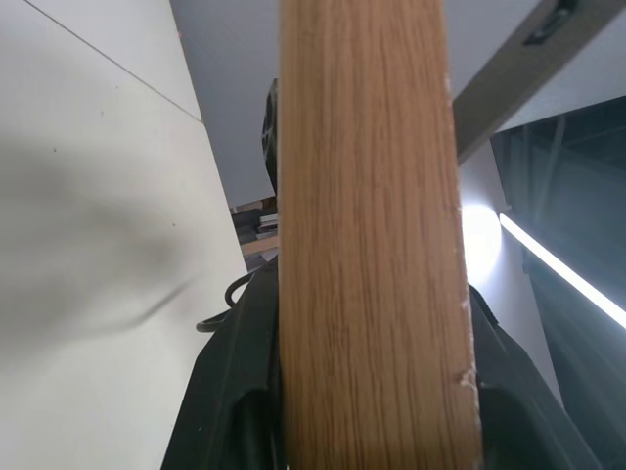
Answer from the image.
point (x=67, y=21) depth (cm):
30.9
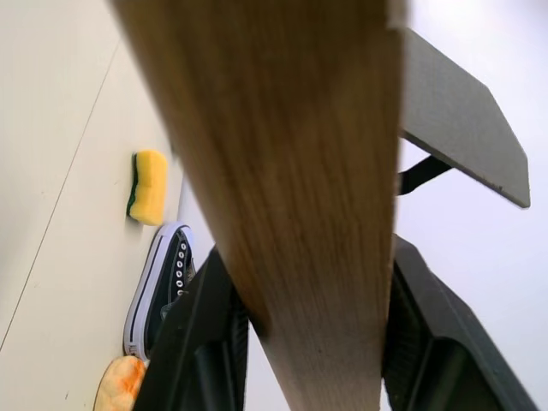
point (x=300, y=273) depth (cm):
5.7
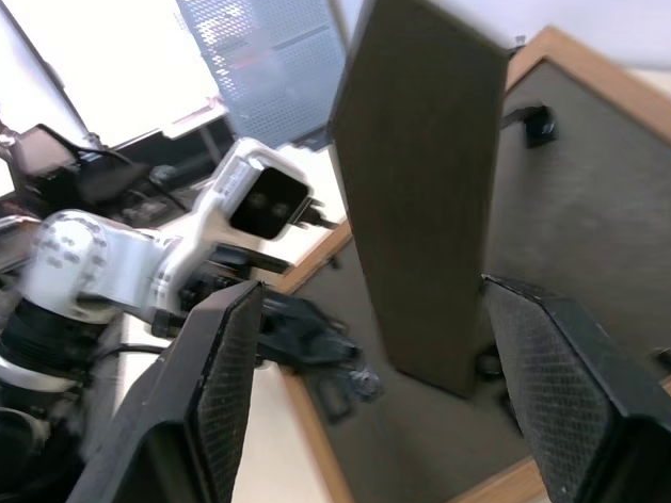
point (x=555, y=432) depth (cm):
7.1
